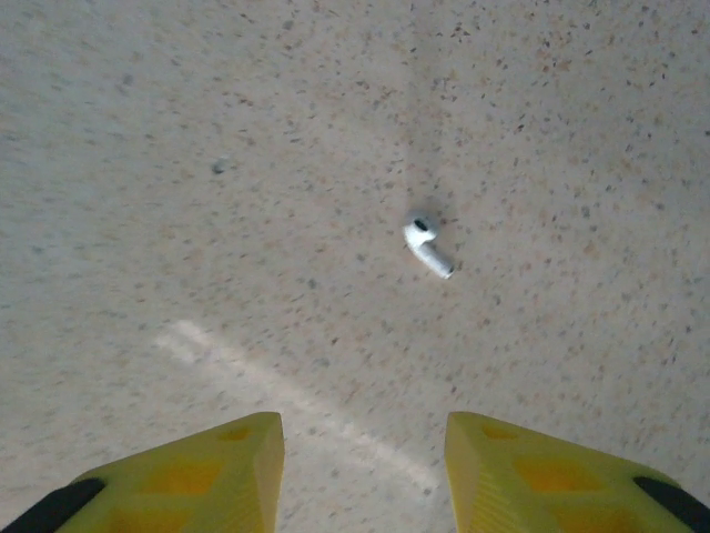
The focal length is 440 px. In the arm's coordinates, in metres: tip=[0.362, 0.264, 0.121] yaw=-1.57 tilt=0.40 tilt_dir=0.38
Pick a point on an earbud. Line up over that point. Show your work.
Earbud: at (419, 230)
Where the gripper would land: (399, 324)
Offset right in the image ≈ 0.009 m
Offset up in the image ≈ 0.043 m
Image right, in the arm's axes = (cos(yaw), sin(yaw)) = (cos(-1.57), sin(-1.57)) = (0.001, -1.000)
Image up, in the arm's axes = (-sin(yaw), cos(yaw)) = (1.000, 0.001)
Move = offset right × image right + offset up × image up = 0.009 × (0.001, -1.000) + 0.043 × (1.000, 0.001) = (0.043, -0.009) m
Goal = tip + move = (0.362, 0.264) + (0.043, -0.009) = (0.405, 0.255) m
Distance to move = √(0.043² + (-0.009)²) = 0.044 m
Lined up to begin with (within 0.02 m)? 0.044 ≥ 0.02, so no
